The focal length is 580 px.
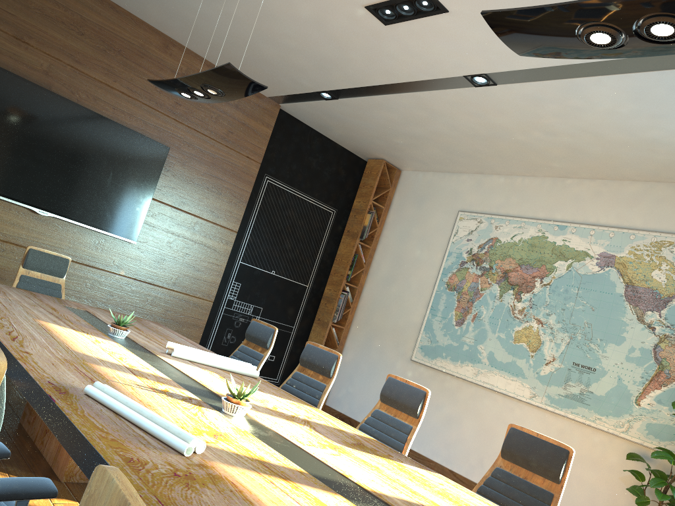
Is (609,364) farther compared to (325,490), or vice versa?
(609,364)

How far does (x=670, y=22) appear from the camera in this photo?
5.65ft

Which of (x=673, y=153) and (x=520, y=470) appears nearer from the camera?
(x=520, y=470)

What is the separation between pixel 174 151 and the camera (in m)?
6.71

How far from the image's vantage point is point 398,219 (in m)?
8.45

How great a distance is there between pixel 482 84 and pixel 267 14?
1998 millimetres

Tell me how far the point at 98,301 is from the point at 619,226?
5.67 m

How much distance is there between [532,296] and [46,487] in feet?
19.2

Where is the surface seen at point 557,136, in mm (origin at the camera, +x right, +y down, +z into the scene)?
(2149, -1401, 5708)

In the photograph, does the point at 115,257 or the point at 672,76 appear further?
the point at 115,257

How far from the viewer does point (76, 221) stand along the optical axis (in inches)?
239

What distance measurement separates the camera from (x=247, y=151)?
7335 millimetres

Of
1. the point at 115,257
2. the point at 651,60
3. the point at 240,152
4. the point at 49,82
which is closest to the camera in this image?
the point at 651,60

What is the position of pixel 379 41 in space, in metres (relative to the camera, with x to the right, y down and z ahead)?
(0.36, -2.04, 4.99)

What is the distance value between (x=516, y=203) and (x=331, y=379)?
389cm

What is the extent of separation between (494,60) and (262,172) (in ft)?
12.3

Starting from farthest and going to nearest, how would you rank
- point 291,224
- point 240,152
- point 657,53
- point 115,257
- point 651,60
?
point 291,224 > point 240,152 > point 115,257 > point 651,60 > point 657,53

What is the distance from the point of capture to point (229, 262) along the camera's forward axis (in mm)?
7552

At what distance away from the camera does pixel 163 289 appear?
6.92 metres

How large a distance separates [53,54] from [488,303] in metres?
5.39

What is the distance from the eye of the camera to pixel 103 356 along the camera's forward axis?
121 inches

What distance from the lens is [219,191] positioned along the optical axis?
7177 millimetres

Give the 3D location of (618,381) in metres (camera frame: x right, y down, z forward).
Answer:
(2.76, 1.00, 5.72)
